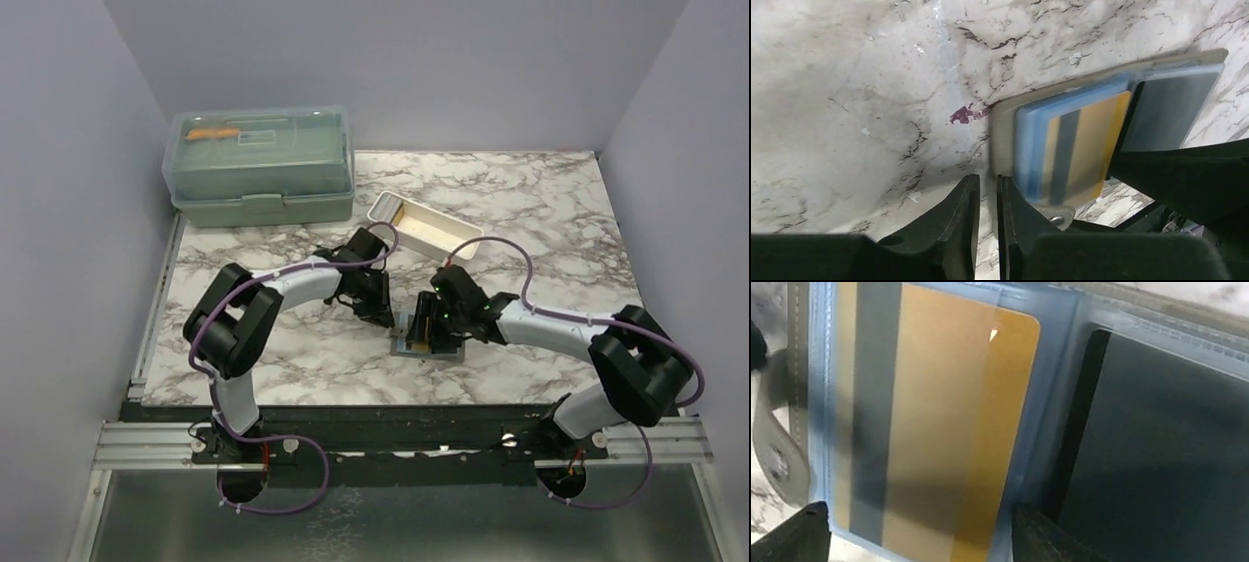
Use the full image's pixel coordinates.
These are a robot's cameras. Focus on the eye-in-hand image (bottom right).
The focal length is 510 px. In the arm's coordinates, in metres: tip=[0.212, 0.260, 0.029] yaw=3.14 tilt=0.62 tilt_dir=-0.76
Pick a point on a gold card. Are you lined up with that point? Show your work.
Gold card: pixel (935, 420)
Where the gripper would land if lowered straight down: (926, 509)
Error right in the picture: about 0.004 m
Error up in the picture: about 0.030 m
Picture right, in the arm's axes = (cos(yaw), sin(yaw)) = (cos(3.14), sin(3.14)) = (-1.000, 0.002)
Picture up, in the arm's axes = (-sin(yaw), cos(yaw)) = (-0.002, -1.000)
Move = error right * picture right + error up * picture up = 0.004 * (-1.000, 0.002) + 0.030 * (-0.002, -1.000) = (-0.004, -0.030) m
New position = tip + move = (0.212, 0.260) + (-0.004, -0.030) = (0.208, 0.230) m
Length of the move = sqrt((-0.004)^2 + (-0.030)^2) = 0.030 m
Lined up (within 0.02 m)? 0.030 >= 0.02, so no
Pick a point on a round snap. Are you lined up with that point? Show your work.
Round snap: pixel (785, 459)
Where the gripper would land if lowered straight down: (926, 509)
Error right in the picture: about -0.040 m
Error up in the picture: about 0.014 m
Picture right, in the arm's axes = (cos(yaw), sin(yaw)) = (cos(3.14), sin(3.14)) = (-1.000, 0.002)
Picture up, in the arm's axes = (-sin(yaw), cos(yaw)) = (-0.002, -1.000)
Move = error right * picture right + error up * picture up = -0.040 * (-1.000, 0.002) + 0.014 * (-0.002, -1.000) = (0.040, -0.014) m
New position = tip + move = (0.212, 0.260) + (0.040, -0.014) = (0.252, 0.246) m
Length of the move = sqrt(0.040^2 + (-0.014)^2) = 0.042 m
Lined up (within 0.02 m)? 0.042 >= 0.02, so no
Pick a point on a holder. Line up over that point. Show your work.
Holder: pixel (1209, 485)
Where the gripper would land if lowered straight down: (926, 509)
Error right in the picture: about 0.072 m
Error up in the picture: about 0.022 m
Picture right, in the arm's axes = (cos(yaw), sin(yaw)) = (cos(3.14), sin(3.14)) = (-1.000, 0.002)
Picture up, in the arm's axes = (-sin(yaw), cos(yaw)) = (-0.002, -1.000)
Move = error right * picture right + error up * picture up = 0.072 * (-1.000, 0.002) + 0.022 * (-0.002, -1.000) = (-0.072, -0.022) m
New position = tip + move = (0.212, 0.260) + (-0.072, -0.022) = (0.140, 0.238) m
Length of the move = sqrt((-0.072)^2 + (-0.022)^2) = 0.075 m
Already lined up (within 0.02 m)? 0.075 >= 0.02, so no
